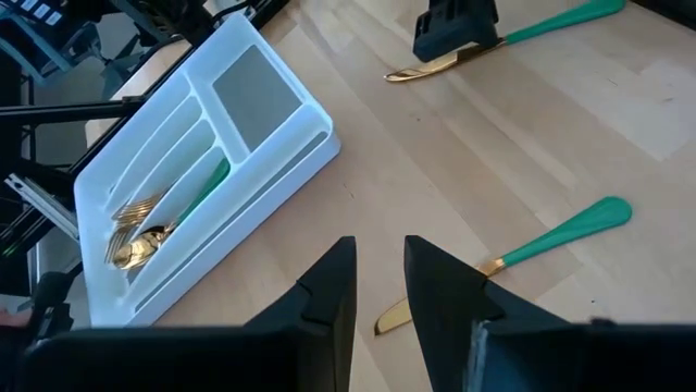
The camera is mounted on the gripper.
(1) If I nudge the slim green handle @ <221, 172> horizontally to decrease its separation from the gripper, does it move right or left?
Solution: right
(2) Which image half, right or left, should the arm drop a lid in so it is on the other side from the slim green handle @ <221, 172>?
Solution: right
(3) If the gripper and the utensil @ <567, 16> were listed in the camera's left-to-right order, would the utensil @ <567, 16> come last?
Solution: yes
